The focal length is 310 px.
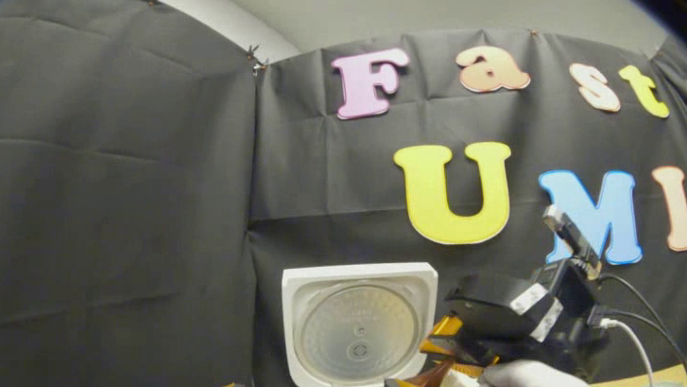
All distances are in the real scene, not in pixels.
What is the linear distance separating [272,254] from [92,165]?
0.660 meters

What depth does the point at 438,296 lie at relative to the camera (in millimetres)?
799

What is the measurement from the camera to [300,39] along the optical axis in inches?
110.19

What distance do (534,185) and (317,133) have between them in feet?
2.477

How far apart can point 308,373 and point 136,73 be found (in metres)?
0.981

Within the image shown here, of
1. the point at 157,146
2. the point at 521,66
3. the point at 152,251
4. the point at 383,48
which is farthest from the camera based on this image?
the point at 383,48

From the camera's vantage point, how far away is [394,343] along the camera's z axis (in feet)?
1.481

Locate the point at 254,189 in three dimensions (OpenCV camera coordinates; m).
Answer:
(-0.323, -0.022, 1.074)

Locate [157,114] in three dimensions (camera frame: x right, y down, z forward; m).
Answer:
(-0.526, -0.294, 0.740)

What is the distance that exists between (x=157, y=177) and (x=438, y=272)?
85.0cm

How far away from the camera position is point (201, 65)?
0.939 m

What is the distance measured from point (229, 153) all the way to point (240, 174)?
0.096 meters

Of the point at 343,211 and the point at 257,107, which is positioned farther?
the point at 257,107

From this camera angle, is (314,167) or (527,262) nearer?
(527,262)

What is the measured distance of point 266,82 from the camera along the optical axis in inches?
49.61

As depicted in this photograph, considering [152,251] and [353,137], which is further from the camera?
[353,137]

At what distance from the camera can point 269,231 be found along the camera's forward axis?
3.304 feet

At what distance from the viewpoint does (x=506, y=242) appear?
2.548 ft

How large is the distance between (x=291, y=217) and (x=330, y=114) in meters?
0.456

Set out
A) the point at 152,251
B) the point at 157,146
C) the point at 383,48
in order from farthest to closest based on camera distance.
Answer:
the point at 383,48 > the point at 157,146 > the point at 152,251

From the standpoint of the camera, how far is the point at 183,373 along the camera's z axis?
60.1 cm

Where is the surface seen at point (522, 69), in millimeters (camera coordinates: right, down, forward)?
(656, -553, 884)

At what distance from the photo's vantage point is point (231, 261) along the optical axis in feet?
2.953
